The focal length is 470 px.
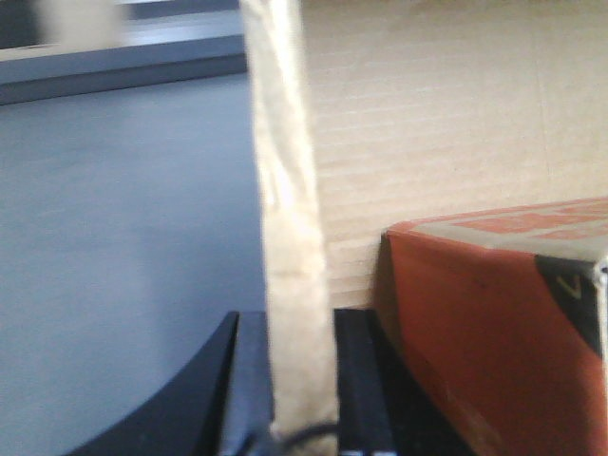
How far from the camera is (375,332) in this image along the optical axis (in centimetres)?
9.5

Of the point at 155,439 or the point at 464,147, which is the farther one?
the point at 464,147

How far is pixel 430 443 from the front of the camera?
0.216 ft

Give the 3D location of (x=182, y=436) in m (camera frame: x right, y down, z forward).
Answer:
(-0.015, 0.032, 0.065)

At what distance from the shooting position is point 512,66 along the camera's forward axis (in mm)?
251

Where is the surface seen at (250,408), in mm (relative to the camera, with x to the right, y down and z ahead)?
(-7, 34, 79)

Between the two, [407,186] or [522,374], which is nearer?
[522,374]

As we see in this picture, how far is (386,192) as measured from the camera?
0.236 meters

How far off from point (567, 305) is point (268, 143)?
0.073 m

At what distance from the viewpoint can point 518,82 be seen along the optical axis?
0.251 m

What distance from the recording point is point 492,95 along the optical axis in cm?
24.9

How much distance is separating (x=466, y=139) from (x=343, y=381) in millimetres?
196

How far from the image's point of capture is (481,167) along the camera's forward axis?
247mm

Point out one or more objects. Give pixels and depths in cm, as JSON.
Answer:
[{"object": "orange-red carton", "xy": [476, 333], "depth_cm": 13.8}]

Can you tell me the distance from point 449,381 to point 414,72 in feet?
0.494

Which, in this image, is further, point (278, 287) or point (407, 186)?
point (407, 186)

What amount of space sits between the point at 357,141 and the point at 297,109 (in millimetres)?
162

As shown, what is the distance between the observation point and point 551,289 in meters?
0.103
